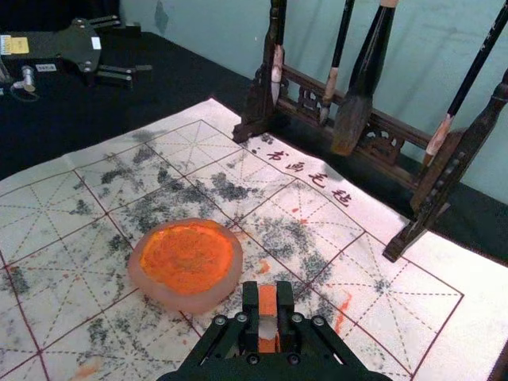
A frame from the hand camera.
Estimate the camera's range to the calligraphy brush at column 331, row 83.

32.1 cm, roughly.

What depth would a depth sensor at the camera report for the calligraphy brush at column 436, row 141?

The camera is 25.9 cm from the calligraphy brush at column 436, row 141.

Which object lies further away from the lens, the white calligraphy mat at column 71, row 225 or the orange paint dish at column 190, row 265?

The white calligraphy mat is the more distant one.

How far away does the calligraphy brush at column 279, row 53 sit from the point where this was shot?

Around 36.2 cm.

